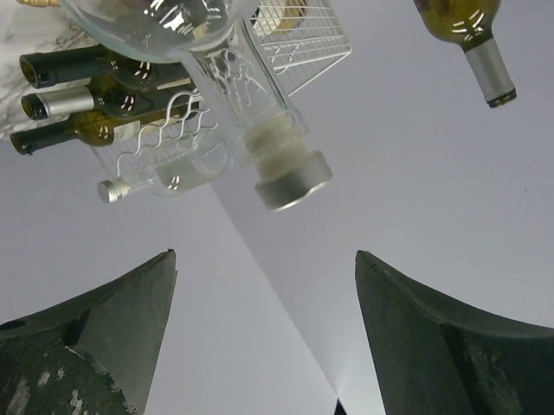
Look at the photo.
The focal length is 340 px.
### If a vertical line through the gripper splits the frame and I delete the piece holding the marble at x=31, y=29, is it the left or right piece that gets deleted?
left

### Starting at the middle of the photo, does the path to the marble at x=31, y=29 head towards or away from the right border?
away from

